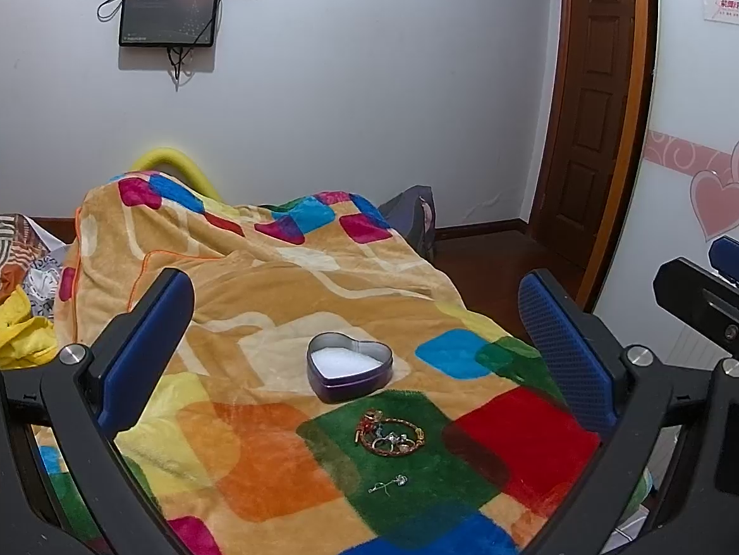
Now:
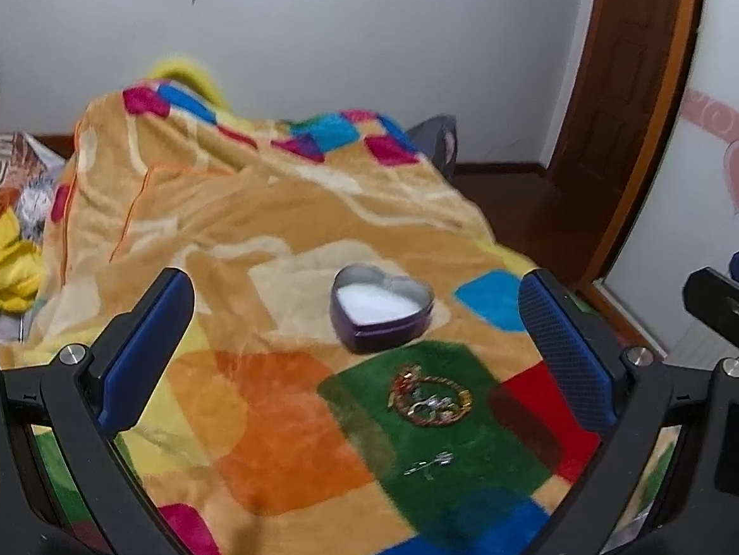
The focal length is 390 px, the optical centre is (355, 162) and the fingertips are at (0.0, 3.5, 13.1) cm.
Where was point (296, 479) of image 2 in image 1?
[280, 494]
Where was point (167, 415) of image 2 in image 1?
[177, 448]
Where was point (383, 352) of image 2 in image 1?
[351, 401]
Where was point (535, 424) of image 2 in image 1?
[483, 453]
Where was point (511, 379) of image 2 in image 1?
[462, 417]
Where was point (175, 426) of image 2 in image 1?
[184, 456]
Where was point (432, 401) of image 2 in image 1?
[391, 437]
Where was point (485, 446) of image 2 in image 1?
[438, 470]
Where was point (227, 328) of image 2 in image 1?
[223, 385]
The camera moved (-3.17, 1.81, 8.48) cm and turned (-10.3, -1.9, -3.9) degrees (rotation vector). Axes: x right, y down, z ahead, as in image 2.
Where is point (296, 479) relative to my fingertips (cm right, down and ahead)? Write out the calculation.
Match in image 1: (280, 494)
Lens distortion: too large to triangulate
Depth ≈ 17.9 cm
Right of the camera ≈ -3.7 cm
Down from the camera ≈ 19.6 cm
From the fingertips = (right, down, depth) - fingertips = (-3.7, 19.6, 17.9) - (0.0, 3.5, 13.1) = (-3.7, 16.1, 4.8) cm
Between the fingers? no
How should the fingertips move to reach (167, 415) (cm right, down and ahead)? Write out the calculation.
Match in image 1: (177, 448)
Lens distortion: too large to triangulate
Depth ≈ 19.3 cm
Right of the camera ≈ -12.4 cm
Down from the camera ≈ 16.6 cm
From the fingertips = (right, down, depth) - fingertips = (-12.4, 16.6, 19.3) - (0.0, 3.5, 13.1) = (-12.4, 13.1, 6.2) cm
Between the fingers? no
